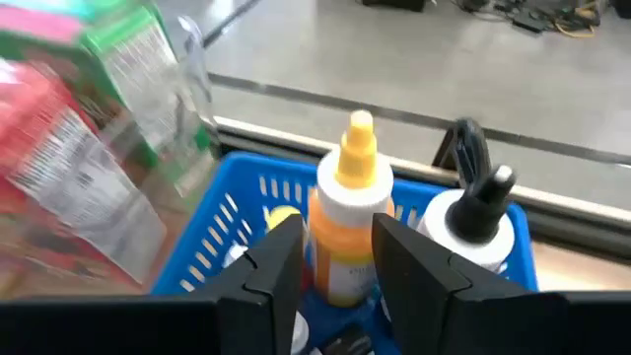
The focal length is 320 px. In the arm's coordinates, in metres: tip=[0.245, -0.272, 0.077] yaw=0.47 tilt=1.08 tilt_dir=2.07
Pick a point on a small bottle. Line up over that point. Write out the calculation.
Small bottle: at (465, 222)
Going straight down, the gripper lands at: (344, 264)
Gap right in the picture ≈ 0.038 m
Gap up in the picture ≈ -0.002 m
Picture right, in the arm's axes = (cos(yaw), sin(yaw)) = (cos(0.47), sin(0.47)) = (0.892, 0.453)
Picture up, in the arm's axes = (-sin(yaw), cos(yaw)) = (-0.453, 0.892)
Move = gap right · picture right + gap up · picture up = 0.038 · (0.892, 0.453) + (-0.002) · (-0.453, 0.892) = (0.035, 0.015) m
New position = tip + move = (0.245, -0.272) + (0.035, 0.015) = (0.280, -0.257) m
Length of the move = √(0.035² + 0.015²) = 0.038 m
Lined up to begin with (within 0.02 m)? 0.038 ≥ 0.02, so no
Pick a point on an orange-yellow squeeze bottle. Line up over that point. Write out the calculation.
Orange-yellow squeeze bottle: at (349, 196)
Going straight down, the gripper lands at: (344, 264)
Gap right in the picture ≈ 0.001 m
Gap up in the picture ≈ 0.009 m
Picture right, in the arm's axes = (cos(yaw), sin(yaw)) = (cos(0.47), sin(0.47)) = (0.892, 0.453)
Picture up, in the arm's axes = (-sin(yaw), cos(yaw)) = (-0.453, 0.892)
Move = gap right · picture right + gap up · picture up = 0.001 · (0.892, 0.453) + 0.009 · (-0.453, 0.892) = (-0.003, 0.008) m
New position = tip + move = (0.245, -0.272) + (-0.003, 0.008) = (0.242, -0.264) m
Length of the move = √((-0.003)² + 0.008²) = 0.009 m
Lined up to begin with (within 0.02 m)? 0.009 < 0.02, so yes
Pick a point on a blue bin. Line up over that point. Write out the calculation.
Blue bin: at (261, 182)
Going straight down, the gripper lands at: (344, 264)
Gap right in the picture ≈ -0.045 m
Gap up in the picture ≈ 0.068 m
Picture right, in the arm's axes = (cos(yaw), sin(yaw)) = (cos(0.47), sin(0.47)) = (0.892, 0.453)
Picture up, in the arm's axes = (-sin(yaw), cos(yaw)) = (-0.453, 0.892)
Move = gap right · picture right + gap up · picture up = -0.045 · (0.892, 0.453) + 0.068 · (-0.453, 0.892) = (-0.071, 0.040) m
New position = tip + move = (0.245, -0.272) + (-0.071, 0.040) = (0.174, -0.232) m
Length of the move = √((-0.071)² + 0.040²) = 0.081 m
Lined up to begin with (within 0.02 m)? 0.081 ≥ 0.02, so no
